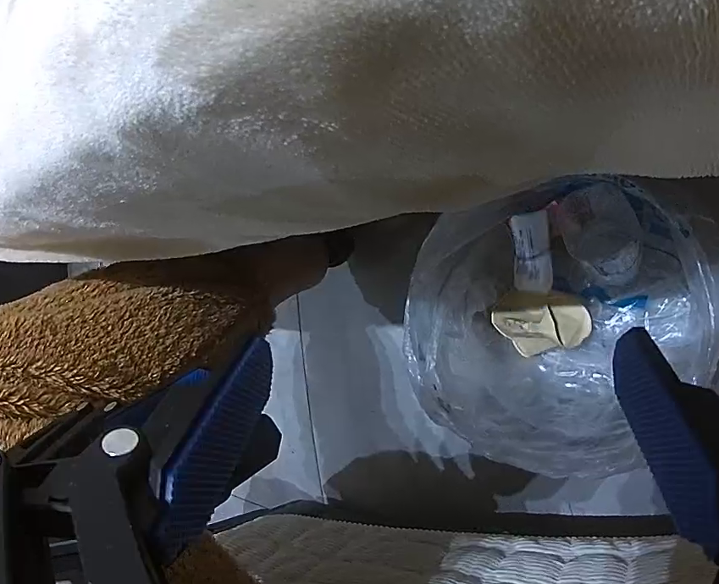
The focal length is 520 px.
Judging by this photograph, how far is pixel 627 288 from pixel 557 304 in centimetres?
6.6

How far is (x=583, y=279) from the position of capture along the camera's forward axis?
1.451 feet

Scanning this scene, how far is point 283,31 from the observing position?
0.089 m

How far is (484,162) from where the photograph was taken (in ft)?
0.488

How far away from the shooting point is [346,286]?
26.13 inches

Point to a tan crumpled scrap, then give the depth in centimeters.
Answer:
(543, 325), 46.5 centimeters

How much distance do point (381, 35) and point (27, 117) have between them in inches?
5.96

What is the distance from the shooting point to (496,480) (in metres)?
0.557

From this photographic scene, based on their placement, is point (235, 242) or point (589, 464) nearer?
point (235, 242)

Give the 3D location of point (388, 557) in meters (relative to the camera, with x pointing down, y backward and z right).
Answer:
(0.244, -0.432, 0.018)

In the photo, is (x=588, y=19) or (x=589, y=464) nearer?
(x=588, y=19)

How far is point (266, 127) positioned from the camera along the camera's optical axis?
0.124 m

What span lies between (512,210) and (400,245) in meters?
0.188

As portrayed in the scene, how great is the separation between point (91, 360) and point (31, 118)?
198 millimetres

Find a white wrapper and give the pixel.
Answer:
[529, 252]

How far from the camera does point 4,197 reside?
209 millimetres

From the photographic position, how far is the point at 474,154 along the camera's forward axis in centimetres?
14.2

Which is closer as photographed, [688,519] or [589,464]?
[688,519]

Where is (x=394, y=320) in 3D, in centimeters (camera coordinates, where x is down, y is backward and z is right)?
(3.4, -62.4, 4.1)

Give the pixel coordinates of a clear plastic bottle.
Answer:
(602, 234)
